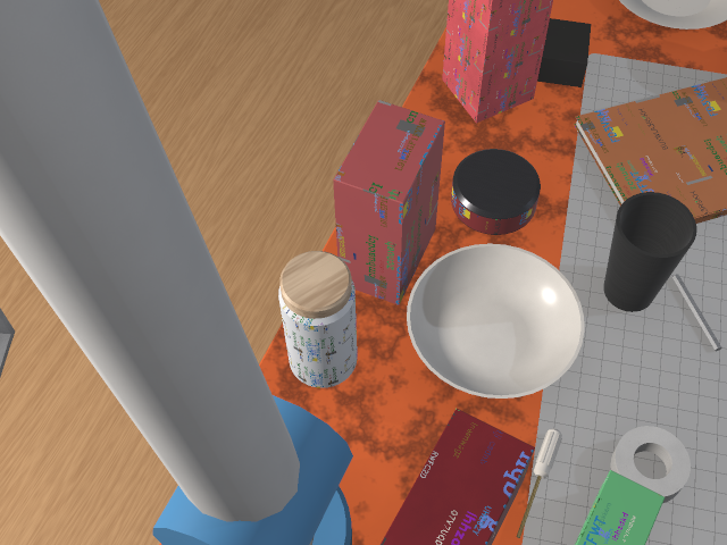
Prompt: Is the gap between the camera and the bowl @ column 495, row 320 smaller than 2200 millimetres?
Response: yes

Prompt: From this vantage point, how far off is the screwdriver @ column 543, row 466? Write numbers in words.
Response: eight hundred seven millimetres

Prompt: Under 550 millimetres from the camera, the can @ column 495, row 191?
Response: no

